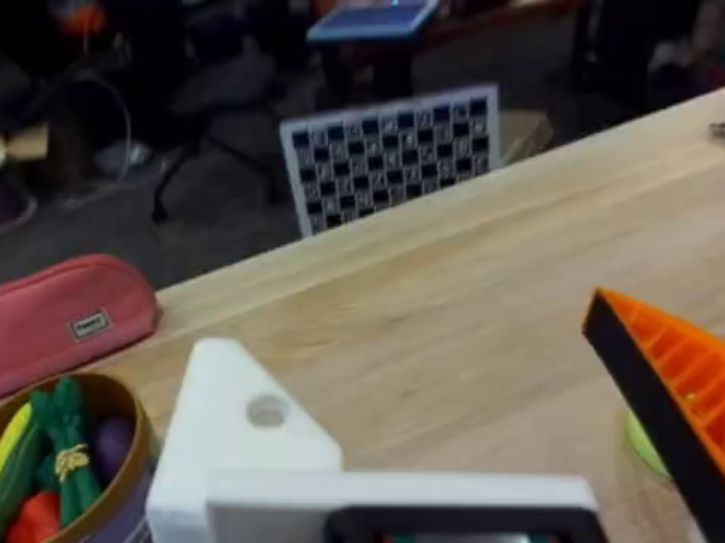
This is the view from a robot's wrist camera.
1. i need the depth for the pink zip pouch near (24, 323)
511mm
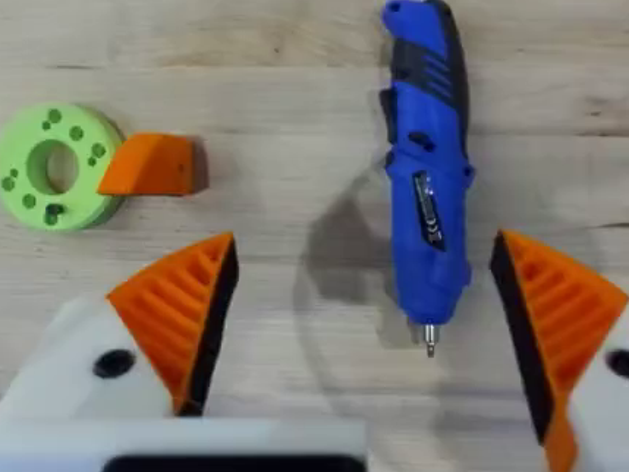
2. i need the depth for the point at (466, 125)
327mm
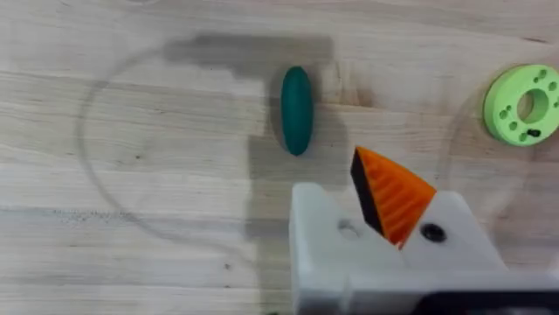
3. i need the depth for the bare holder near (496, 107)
358mm
